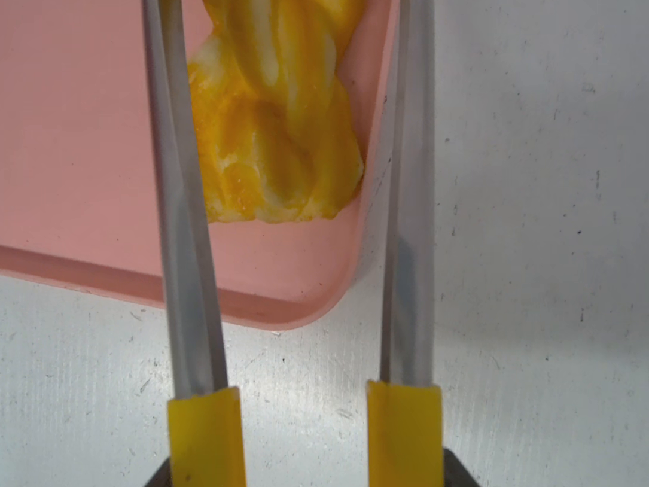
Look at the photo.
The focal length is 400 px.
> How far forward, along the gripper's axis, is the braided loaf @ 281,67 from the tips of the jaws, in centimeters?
7.9
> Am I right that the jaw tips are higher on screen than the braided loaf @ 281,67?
nope
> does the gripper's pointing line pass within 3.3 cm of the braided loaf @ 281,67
nope
